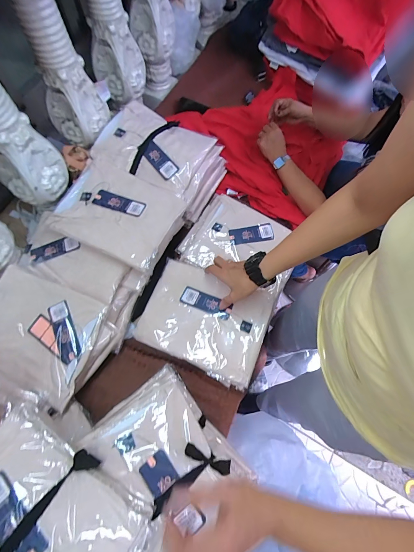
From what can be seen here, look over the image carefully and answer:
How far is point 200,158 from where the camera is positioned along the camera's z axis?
70.2 centimetres

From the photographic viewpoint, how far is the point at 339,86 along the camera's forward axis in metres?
0.918

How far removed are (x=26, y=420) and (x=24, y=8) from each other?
72.4 cm

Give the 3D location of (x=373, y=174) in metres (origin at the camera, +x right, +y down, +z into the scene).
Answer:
(0.208, -0.126, 0.339)

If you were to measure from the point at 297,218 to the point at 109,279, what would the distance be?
21.51 inches

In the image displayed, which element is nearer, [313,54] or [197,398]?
[197,398]

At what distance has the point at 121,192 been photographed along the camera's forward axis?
661 millimetres

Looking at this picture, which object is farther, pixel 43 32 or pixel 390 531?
pixel 43 32

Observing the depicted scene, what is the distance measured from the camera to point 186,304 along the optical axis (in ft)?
2.083

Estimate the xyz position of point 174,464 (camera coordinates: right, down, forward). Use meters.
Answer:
(-0.052, 0.302, 0.438)

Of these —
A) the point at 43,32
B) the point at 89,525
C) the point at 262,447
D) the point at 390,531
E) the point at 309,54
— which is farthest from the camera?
the point at 309,54

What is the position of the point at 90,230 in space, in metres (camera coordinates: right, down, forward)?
(-0.259, -0.100, 0.617)

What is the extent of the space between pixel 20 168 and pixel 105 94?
29.8 cm

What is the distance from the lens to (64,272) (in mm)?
631

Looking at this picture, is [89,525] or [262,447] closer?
[89,525]

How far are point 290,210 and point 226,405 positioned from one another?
1.870 feet

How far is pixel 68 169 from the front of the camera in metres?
0.693

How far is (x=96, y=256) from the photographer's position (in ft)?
2.012

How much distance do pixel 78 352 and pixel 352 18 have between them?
135.5 cm

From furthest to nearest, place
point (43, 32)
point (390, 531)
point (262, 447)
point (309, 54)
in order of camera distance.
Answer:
1. point (309, 54)
2. point (262, 447)
3. point (43, 32)
4. point (390, 531)

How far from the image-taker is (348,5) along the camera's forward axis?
94.0cm

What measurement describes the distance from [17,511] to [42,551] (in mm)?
61

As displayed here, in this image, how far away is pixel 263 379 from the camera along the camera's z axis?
49.57 inches
